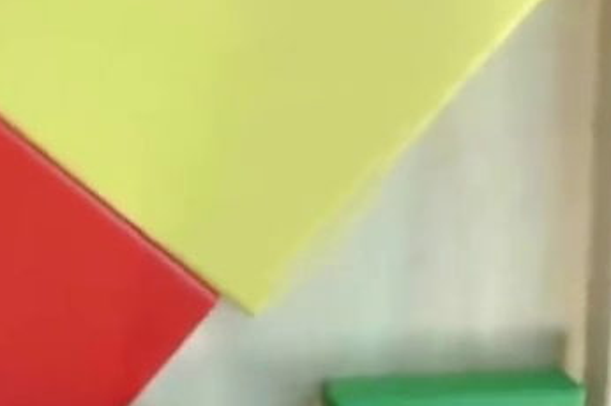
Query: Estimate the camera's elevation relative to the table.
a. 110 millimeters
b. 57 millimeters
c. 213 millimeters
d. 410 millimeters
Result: a.
